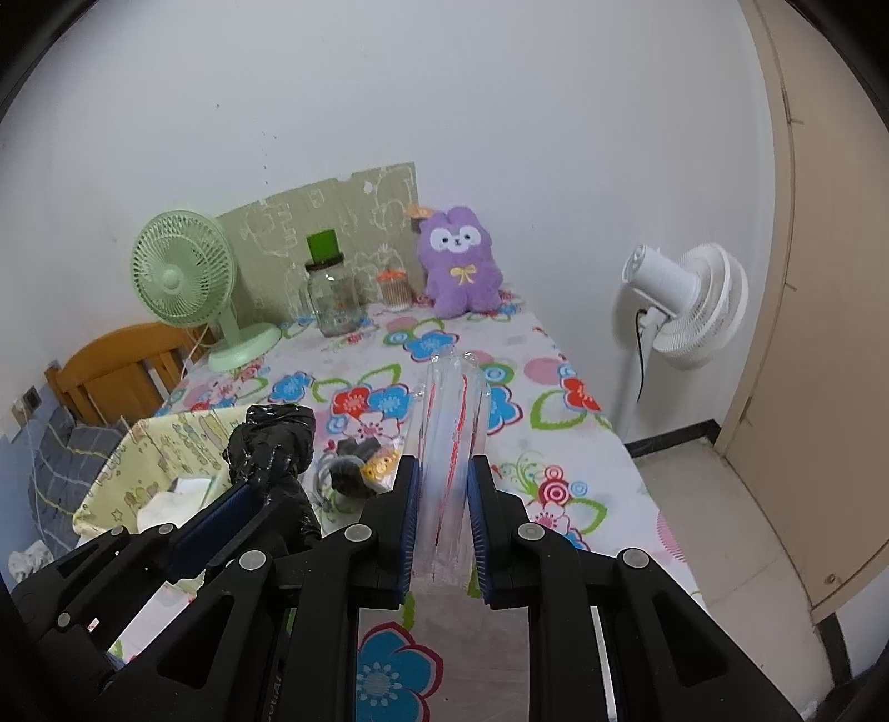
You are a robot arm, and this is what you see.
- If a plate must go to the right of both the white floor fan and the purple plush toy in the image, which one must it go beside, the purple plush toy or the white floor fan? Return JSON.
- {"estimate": "the white floor fan"}
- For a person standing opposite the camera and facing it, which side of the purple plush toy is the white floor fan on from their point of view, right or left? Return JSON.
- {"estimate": "left"}
